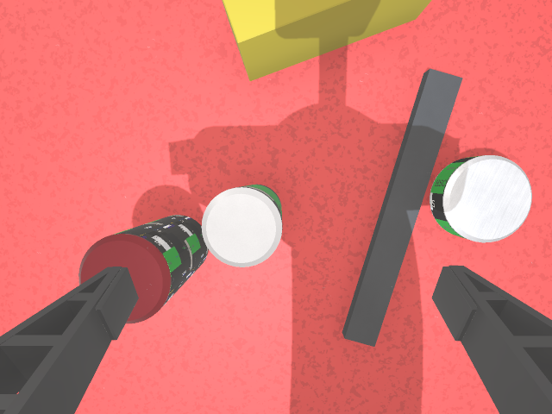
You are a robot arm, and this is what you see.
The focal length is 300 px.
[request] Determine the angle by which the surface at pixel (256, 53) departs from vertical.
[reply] 0°
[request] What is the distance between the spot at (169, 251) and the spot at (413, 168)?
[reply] 9.7 inches
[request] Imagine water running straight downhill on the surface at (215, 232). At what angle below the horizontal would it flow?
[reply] 0°
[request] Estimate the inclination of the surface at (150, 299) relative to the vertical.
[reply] 90°
